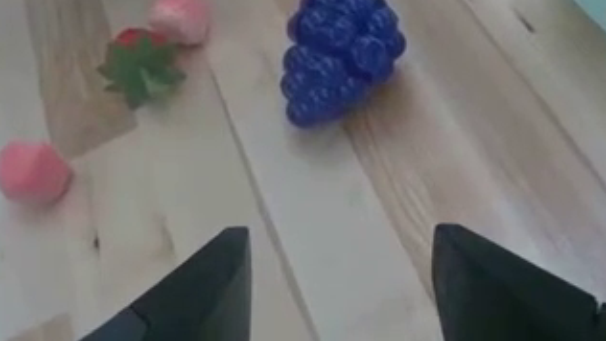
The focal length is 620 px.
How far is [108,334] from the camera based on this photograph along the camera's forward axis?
0.067 m

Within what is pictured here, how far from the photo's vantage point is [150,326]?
0.069 m

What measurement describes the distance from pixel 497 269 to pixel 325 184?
0.180 metres

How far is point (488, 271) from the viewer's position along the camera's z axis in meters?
0.086

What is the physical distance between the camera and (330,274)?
24.8 centimetres

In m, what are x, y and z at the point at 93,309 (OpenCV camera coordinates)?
(-0.090, 0.059, 0.265)

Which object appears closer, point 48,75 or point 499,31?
point 499,31

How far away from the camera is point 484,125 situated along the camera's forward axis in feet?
0.854

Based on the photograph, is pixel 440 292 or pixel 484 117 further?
pixel 484 117

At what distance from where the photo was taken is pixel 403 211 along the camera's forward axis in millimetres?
252

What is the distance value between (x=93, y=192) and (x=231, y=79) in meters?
0.085

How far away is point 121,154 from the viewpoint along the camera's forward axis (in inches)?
11.68

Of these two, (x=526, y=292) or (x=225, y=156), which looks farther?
(x=225, y=156)

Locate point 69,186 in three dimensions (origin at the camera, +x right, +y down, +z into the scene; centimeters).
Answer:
(-11.2, 0.8, 29.5)

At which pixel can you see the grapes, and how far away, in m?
[338,50], 0.245 m

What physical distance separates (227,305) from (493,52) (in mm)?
224

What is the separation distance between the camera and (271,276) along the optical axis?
0.831 ft

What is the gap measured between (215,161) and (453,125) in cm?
10.6
